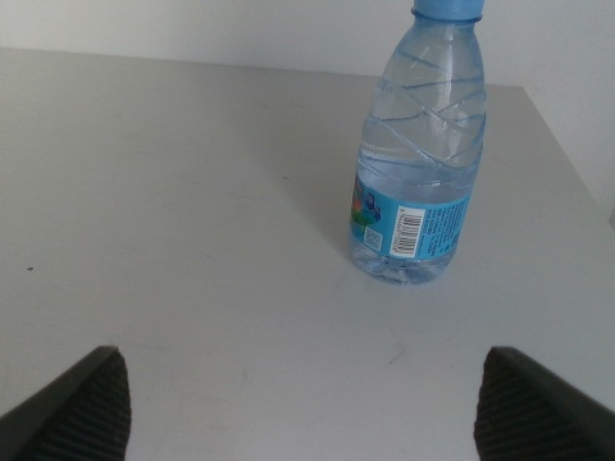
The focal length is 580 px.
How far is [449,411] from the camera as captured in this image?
0.905ft

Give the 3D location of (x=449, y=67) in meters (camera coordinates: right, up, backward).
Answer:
(0.065, 0.075, -0.272)

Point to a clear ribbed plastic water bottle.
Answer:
[420, 153]

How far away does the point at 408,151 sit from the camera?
29.2 centimetres

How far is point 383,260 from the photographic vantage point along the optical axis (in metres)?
0.33

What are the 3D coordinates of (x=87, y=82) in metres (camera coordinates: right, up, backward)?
(-0.218, 0.147, -0.564)

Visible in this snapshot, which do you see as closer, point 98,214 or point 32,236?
point 32,236

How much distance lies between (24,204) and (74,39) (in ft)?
0.97

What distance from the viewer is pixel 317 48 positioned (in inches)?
24.13

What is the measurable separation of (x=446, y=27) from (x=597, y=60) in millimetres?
397

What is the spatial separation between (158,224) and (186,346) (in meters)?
0.11

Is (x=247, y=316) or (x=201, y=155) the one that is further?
(x=201, y=155)

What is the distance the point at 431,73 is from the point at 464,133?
35 mm

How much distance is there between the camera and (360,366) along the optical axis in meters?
0.29

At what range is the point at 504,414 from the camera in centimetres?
10.8

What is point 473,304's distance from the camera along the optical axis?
0.34 meters

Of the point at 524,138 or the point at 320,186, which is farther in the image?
the point at 524,138

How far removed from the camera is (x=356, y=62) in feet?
2.04
